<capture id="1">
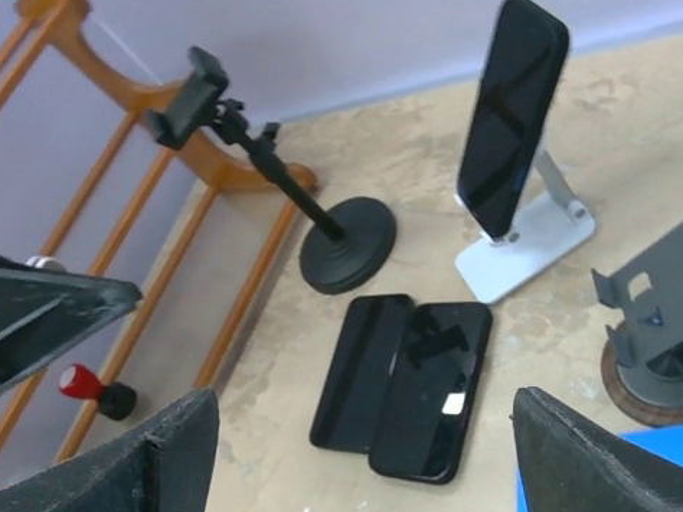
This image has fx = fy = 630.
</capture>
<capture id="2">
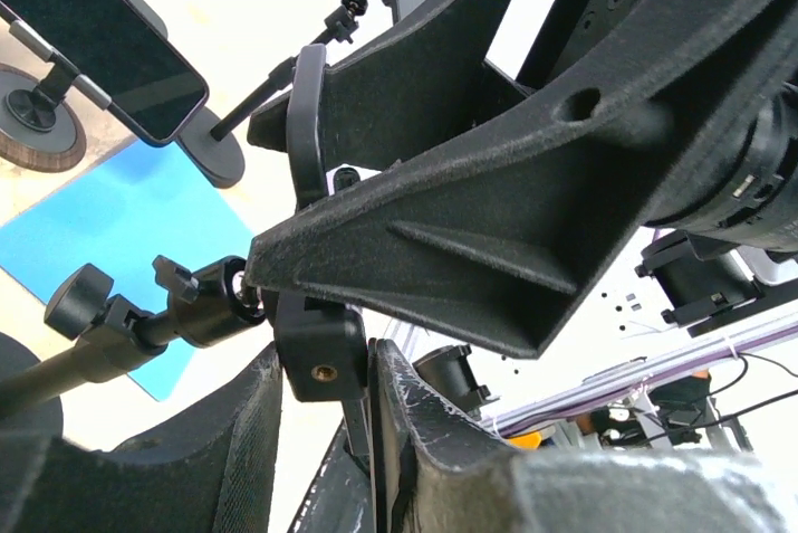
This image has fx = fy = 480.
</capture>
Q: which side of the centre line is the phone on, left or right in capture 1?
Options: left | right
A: right
